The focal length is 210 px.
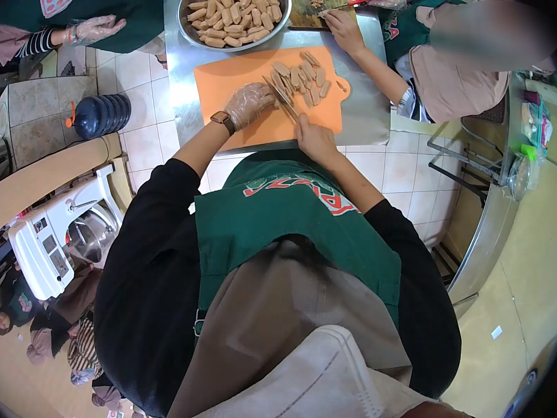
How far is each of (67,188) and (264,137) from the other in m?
1.303

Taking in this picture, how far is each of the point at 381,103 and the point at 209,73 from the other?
18.03 inches

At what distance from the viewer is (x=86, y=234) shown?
1.160 meters

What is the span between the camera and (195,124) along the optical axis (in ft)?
1.596

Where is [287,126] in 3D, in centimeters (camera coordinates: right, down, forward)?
(2.6, -20.5, 50.8)

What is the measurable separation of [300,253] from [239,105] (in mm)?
342

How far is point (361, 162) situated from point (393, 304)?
49.48 inches

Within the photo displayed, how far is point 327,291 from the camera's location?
0.161 metres

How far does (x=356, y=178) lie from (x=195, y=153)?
31.1cm

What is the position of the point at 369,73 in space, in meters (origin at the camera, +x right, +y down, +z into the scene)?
(0.231, -0.326, 0.411)

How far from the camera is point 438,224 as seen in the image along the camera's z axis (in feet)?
5.149

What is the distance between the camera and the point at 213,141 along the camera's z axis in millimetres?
378

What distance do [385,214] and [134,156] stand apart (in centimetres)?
152.2

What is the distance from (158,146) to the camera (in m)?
1.212

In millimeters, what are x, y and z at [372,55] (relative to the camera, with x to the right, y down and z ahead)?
(229, -353, 368)

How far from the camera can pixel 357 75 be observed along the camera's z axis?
1.469ft

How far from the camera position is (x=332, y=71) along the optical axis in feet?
1.431

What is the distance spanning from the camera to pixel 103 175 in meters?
1.071
